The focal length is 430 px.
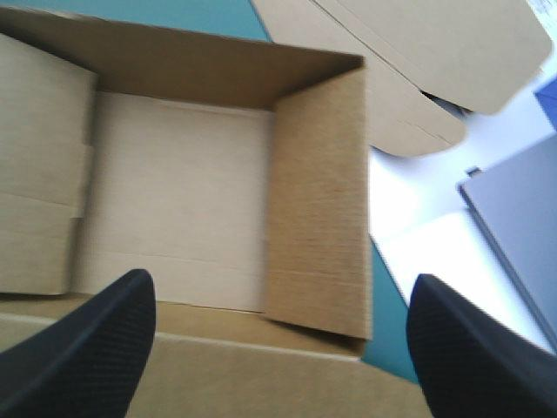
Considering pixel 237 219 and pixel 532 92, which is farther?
pixel 532 92

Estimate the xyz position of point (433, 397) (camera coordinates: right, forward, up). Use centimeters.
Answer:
(3.8, 10.4, -5.0)

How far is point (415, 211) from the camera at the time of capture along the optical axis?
561mm

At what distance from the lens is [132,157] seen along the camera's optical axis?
15.05 inches

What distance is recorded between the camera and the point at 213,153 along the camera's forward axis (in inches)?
15.21

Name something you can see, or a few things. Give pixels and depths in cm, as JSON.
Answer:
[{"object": "box", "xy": [173, 192], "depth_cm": 37.8}]

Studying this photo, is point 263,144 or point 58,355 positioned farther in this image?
point 263,144

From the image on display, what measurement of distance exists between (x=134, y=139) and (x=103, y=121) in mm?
31

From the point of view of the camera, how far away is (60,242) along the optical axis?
317 millimetres

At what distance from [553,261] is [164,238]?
1.338ft

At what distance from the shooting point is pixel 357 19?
0.54 meters

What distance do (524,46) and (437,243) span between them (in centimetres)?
29.1

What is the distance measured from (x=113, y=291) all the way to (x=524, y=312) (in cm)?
47.6

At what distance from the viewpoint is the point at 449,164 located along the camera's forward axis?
0.58m

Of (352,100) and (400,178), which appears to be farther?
(400,178)

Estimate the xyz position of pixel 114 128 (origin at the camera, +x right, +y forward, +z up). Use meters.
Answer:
(-0.145, 0.385, 0.054)

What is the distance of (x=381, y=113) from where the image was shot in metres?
0.53

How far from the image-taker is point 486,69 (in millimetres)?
547
